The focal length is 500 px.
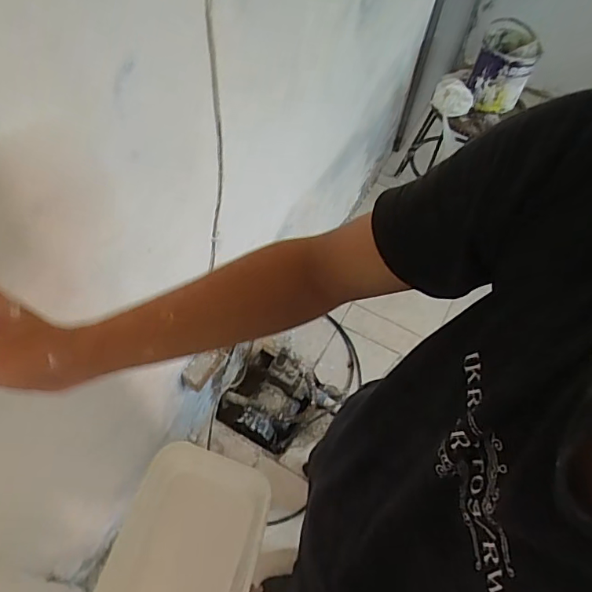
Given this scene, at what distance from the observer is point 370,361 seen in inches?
58.92

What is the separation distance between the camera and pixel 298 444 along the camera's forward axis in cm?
132.1

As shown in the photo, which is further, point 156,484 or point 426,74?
point 426,74

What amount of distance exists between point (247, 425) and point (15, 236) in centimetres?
95.2

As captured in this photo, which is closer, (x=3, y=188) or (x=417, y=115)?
(x=3, y=188)

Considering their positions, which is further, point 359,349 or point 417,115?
point 417,115

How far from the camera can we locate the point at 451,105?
1.496m

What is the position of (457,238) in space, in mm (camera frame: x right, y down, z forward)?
(210, -75, 645)

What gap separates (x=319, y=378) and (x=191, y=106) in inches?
36.33

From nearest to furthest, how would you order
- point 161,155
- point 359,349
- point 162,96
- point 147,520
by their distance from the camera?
point 147,520
point 162,96
point 161,155
point 359,349

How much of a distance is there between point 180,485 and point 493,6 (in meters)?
2.439

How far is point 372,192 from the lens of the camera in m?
1.855

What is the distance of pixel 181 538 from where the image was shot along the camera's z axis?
0.473 meters

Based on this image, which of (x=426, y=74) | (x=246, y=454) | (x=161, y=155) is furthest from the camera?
(x=426, y=74)

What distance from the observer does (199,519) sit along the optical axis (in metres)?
0.482

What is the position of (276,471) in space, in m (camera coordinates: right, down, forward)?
(-0.049, 0.451, 1.276)

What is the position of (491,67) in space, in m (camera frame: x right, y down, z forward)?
(0.559, -0.653, 1.417)

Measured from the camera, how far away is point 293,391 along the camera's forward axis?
139.0 centimetres

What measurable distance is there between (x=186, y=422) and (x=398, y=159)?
1269 millimetres

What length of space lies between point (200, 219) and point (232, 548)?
490 mm

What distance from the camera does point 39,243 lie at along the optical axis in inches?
21.33

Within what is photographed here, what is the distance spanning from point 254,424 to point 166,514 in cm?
88.3

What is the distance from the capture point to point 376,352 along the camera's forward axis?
1492 millimetres
